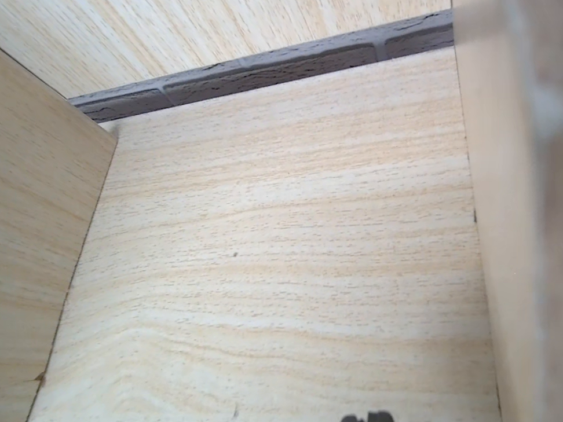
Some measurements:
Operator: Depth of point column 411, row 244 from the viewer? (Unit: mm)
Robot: 142 millimeters.
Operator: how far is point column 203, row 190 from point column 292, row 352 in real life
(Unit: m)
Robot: About 0.088 meters.
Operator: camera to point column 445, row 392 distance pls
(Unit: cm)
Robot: It's 11.6 centimeters away.
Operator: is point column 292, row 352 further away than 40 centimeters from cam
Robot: no
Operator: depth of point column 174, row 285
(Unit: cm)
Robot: Roughly 18.5 centimeters.
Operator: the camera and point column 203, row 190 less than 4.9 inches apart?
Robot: no
